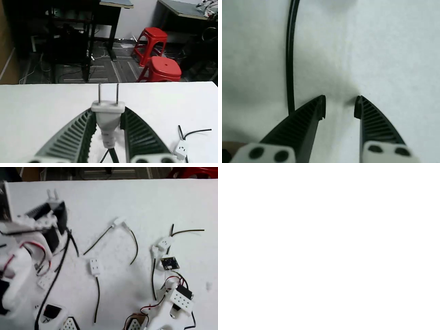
Q1. distance from camera to the point at (412, 68)? Answer in a sentence.
A1. The point at (412, 68) has a depth from the camera of 12.0 centimetres.

Q2. Next: the point at (304, 129) or the point at (300, 90), which is closer to the camera? Answer in a sentence.
A2. Out of the point at (304, 129) and the point at (300, 90), closest to the camera is the point at (304, 129).

Q3. What distance is the point at (429, 84) from the camera at? Answer in a sentence.
A3. Seen from the camera, the point at (429, 84) lies at a depth of 12.7 centimetres.

Q4. what is distance of the point at (328, 43) to the camera
Answer in a sentence.
A4. The point at (328, 43) has a depth from the camera of 10.7 centimetres.

Q5. What's the camera depth reading for the point at (376, 50)? Answer in a sentence.
A5. The depth at the point at (376, 50) is 11.2 centimetres.

Q6. What is the distance between the camera and the point at (239, 107)? Answer in a sentence.
A6. In camera coordinates, the point at (239, 107) has a depth of 11.9 centimetres.

